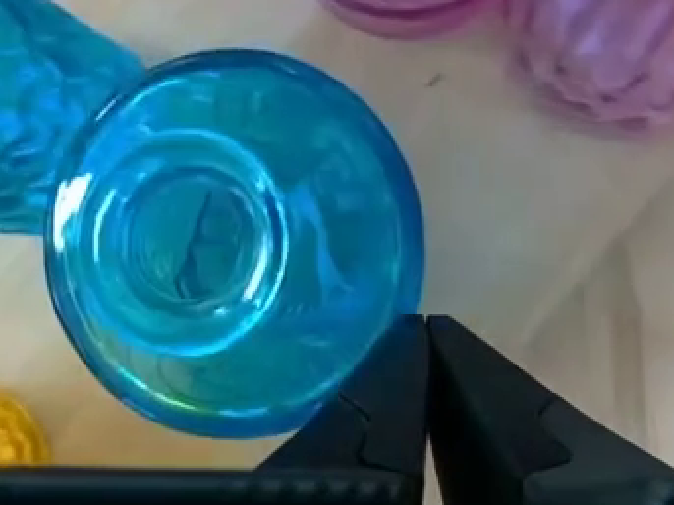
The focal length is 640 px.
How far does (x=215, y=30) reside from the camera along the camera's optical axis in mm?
197

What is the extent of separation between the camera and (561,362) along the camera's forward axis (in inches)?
8.68

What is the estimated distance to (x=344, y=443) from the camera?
2.52 inches

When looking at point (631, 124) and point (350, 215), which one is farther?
point (631, 124)

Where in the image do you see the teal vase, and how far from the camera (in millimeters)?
(234, 232), 118 millimeters

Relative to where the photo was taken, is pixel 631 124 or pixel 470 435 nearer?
pixel 470 435

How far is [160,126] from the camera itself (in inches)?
4.47

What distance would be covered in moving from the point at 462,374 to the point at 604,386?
0.527 ft

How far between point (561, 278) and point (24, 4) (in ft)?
0.493

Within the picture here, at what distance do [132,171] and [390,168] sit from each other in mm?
46

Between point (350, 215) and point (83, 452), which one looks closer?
point (350, 215)

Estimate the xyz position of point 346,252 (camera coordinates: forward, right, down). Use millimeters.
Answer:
(118, 2, 0)

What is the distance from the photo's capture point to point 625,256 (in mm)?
217

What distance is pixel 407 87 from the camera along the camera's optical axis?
187 mm

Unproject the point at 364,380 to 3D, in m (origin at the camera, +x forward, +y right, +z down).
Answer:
(0.079, 0.004, 0.016)

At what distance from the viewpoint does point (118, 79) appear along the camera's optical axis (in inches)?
6.68

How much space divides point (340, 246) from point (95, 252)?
4.4 cm

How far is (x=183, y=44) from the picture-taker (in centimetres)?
19.8
